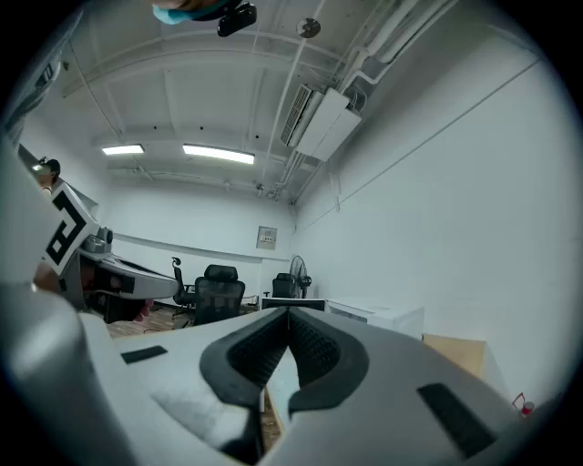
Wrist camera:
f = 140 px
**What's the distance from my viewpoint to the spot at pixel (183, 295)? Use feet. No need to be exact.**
7 feet

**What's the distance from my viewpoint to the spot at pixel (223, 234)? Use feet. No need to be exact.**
10 feet

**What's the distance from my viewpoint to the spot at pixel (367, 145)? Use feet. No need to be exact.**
5 feet

